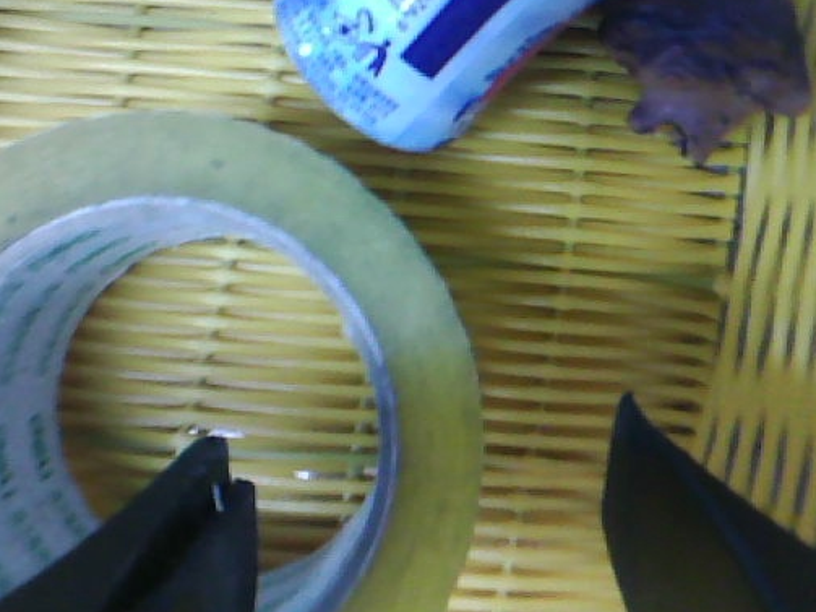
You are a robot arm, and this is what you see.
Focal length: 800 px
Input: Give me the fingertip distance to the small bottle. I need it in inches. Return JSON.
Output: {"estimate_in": 3.2}
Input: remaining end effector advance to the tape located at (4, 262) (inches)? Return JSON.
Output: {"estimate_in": 1.2}
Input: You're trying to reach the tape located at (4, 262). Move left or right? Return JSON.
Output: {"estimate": "left"}
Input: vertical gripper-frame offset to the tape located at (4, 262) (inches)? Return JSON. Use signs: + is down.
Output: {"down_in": -0.9}
